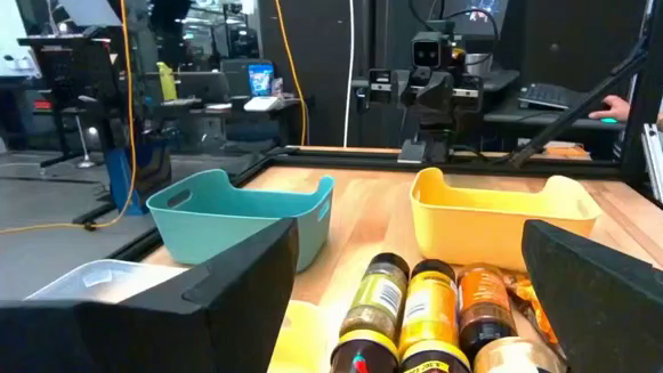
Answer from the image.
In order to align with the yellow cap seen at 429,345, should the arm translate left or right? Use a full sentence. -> In the photo, the yellow cap seen at 429,345 is found to the right of the gripper.
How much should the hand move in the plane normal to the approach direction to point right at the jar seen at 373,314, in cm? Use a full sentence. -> The alignment correction needed for the jar seen at 373,314 in the gripper's own frame is 0.7 cm left and 15.4 cm down.
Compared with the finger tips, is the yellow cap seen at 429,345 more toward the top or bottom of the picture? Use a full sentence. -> The yellow cap seen at 429,345 is closer to the bottom edge than the finger tips.
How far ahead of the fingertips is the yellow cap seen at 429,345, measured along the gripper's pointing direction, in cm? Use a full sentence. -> Counting only the direction the gripper points, the yellow cap seen at 429,345 is ahead of the jaw tips by 10.5 cm.
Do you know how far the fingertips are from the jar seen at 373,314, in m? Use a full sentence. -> The distance separating the jar seen at 373,314 from the fingertips is 0.211 m.
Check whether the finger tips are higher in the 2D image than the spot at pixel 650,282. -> Yes.
